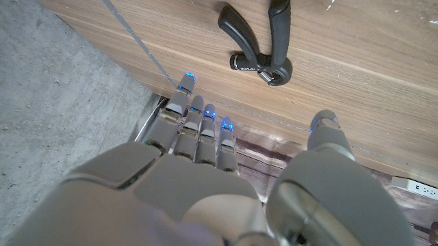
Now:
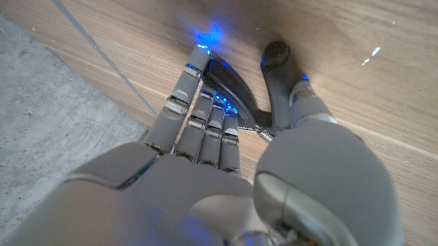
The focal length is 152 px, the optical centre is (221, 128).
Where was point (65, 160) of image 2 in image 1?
[92, 123]
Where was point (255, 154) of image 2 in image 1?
[256, 100]
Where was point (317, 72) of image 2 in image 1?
[299, 18]
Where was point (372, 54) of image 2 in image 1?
[332, 1]
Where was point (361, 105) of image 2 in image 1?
[330, 41]
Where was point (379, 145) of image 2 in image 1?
[346, 72]
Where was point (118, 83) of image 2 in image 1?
[129, 46]
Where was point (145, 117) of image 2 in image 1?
[153, 79]
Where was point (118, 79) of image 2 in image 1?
[131, 41]
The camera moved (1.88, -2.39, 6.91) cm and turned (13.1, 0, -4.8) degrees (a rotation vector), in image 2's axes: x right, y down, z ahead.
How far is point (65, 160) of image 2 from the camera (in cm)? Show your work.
Match in image 1: (92, 123)
Lens distortion: small
With the camera's turn undone = (92, 123) rotated by (-13.1, 0, 4.8) degrees = (90, 147)
Disparity in x = 90 - 65 = 25 px
Pixels from centre = 90 - 221 = -131 px
Depth = (focal length * move right - pixels from centre * move ahead) / disparity = (152 * 1.88 - (-131) * 6.91) / 25 = (285.76 - (-905.21)) / 25 = 1190.97 / 25 = 47.6 cm
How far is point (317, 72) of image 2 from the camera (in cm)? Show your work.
Match in image 1: (299, 18)
Lens distortion: small, but non-square pixels can throw off triangulation
Estimated depth ≈ 11.6 cm
